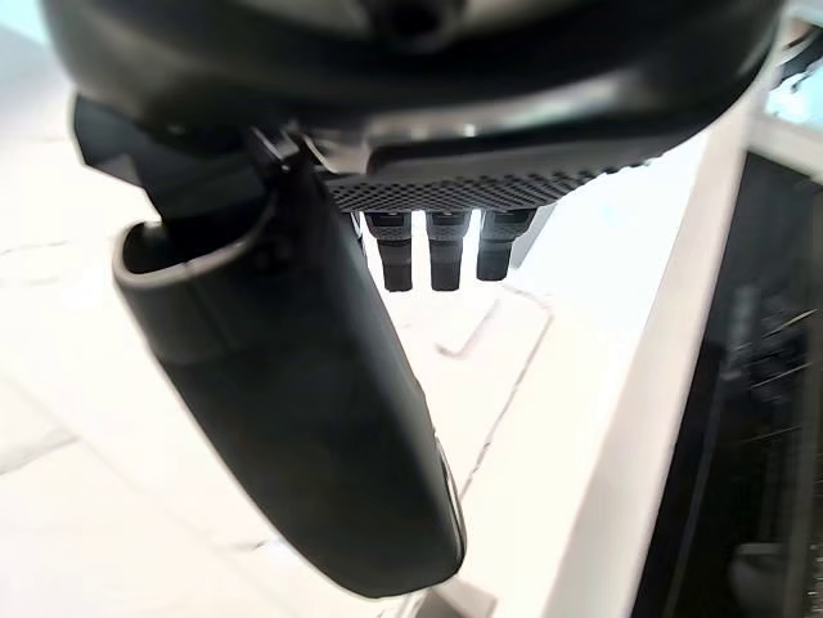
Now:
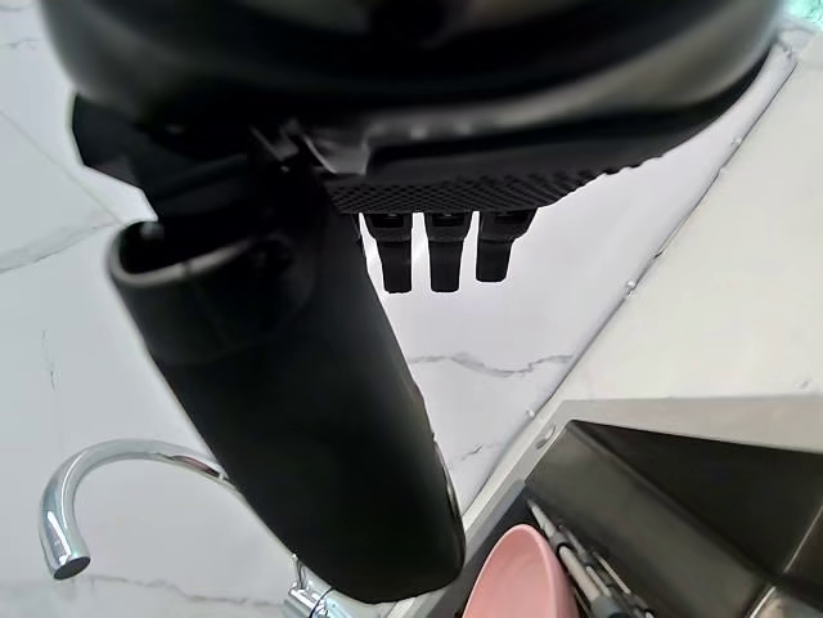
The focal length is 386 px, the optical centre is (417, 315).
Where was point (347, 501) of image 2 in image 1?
on the gripper
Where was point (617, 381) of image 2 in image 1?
hidden
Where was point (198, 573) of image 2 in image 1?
out of view
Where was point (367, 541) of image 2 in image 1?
on the gripper
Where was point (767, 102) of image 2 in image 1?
[540, 338]
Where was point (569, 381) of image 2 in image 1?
hidden
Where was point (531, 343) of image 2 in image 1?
hidden
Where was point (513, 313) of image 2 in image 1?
hidden
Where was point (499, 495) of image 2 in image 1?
out of view
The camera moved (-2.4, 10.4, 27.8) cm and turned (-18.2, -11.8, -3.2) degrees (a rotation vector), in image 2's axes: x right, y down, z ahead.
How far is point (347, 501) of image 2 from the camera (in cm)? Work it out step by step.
In image 1: it moves with the camera, so can't triangulate
Depth by eye ≈ 7.2 cm
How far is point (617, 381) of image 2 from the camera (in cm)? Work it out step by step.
In image 1: hidden, so can't triangulate
Depth by eye ≈ 45.5 cm
